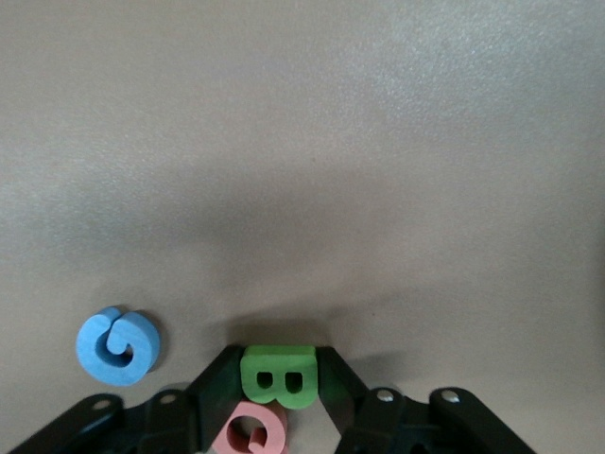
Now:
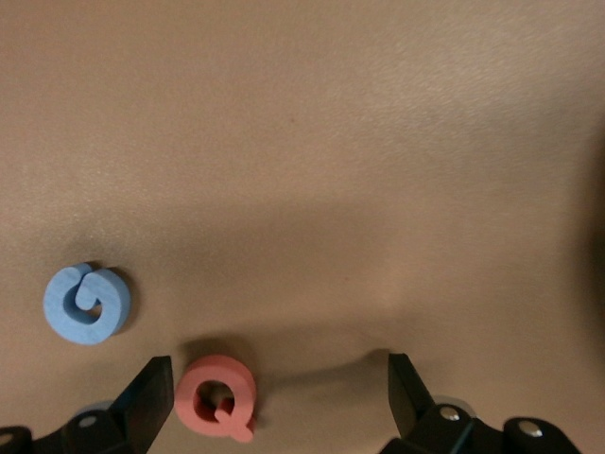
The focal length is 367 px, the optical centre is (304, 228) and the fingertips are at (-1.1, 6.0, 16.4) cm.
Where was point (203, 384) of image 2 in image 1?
[236, 418]
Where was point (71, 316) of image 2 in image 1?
[104, 360]
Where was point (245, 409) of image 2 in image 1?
[277, 441]
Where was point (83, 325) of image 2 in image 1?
[116, 368]
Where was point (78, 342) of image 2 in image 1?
[113, 384]
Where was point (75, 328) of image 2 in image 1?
[108, 371]
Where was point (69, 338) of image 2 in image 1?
[104, 380]
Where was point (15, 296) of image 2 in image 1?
[48, 341]
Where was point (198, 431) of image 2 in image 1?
out of view
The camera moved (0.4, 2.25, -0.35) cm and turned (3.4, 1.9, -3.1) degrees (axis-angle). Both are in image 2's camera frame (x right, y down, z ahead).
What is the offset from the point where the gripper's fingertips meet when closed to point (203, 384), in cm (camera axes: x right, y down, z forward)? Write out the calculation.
In image 1: (236, 418)
Lens distortion: small
Corrected for the turn = (236, 418) rotated by (-3.4, -1.9, 3.1) degrees = (210, 444)
Parallax in y = 444 − 384 = 60 px
Pixels from centre = 444 − 228 = 216 px
Depth = (focal length × move down − pixels from centre × move ahead) / parallax = (367 × 2.25 − 216 × (-0.35)) / 60 = (825.75 − (-75.6)) / 60 = 901.35 / 60 = 15.0 cm
Right of the camera = (x − centre x) × depth / focal length = (203 − 304) × 15.0 / 367 = -4.1 cm
Down from the camera = (y − centre y) × depth / focal length = (384 − 228) × 15.0 / 367 = 6.4 cm
From the fingertips = (right, down, depth) − fingertips = (-4.1, 6.4, 15.0) − (-1.1, 6.0, 16.4) = (-3.0, 0.4, -1.4) cm
Between the fingers? maybe
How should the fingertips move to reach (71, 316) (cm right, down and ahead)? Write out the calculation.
In image 1: (104, 360)
Lens distortion: small
Corrected for the turn = (104, 360) rotated by (-3.4, -1.9, 3.1) degrees = (75, 376)
Parallax in y = 376 − 316 = 60 px
Pixels from centre = 376 − 228 = 148 px
Depth = (focal length × move down − pixels from centre × move ahead) / parallax = (367 × 2.25 − 148 × (-0.35)) / 60 = (825.75 − (-51.8)) / 60 = 877.55 / 60 = 14.6 cm
Right of the camera = (x − centre x) × depth / focal length = (71 − 304) × 14.6 / 367 = -9.3 cm
Down from the camera = (y − centre y) × depth / focal length = (316 − 228) × 14.6 / 367 = 3.5 cm
From the fingertips = (right, down, depth) − fingertips = (-9.3, 3.5, 14.6) − (-1.1, 6.0, 16.4) = (-8.2, -2.5, -1.8) cm
Between the fingers? no
